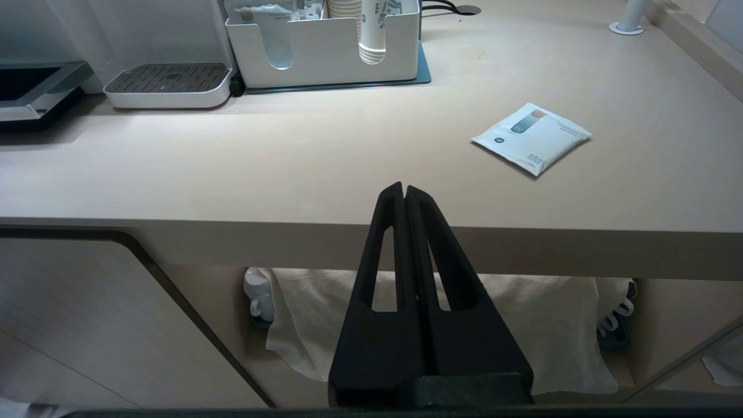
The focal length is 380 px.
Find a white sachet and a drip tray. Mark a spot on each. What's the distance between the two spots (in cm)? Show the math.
White sachet: pixel (535, 135), depth ≈ 49.2 cm
Drip tray: pixel (158, 85), depth ≈ 58.8 cm
Difference in the image plane ≈ 55.3 cm
Depth difference = 58.8 - 49.2 = 9.6 cm
Distance = sqrt(difference in the image plane^2 + depth difference^2) = sqrt(55.3^2 + 9.6^2) = 56.1 cm
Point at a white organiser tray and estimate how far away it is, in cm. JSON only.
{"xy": [323, 41], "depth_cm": 55.6}
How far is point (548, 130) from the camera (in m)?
0.496
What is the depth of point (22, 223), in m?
0.455
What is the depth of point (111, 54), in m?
0.606
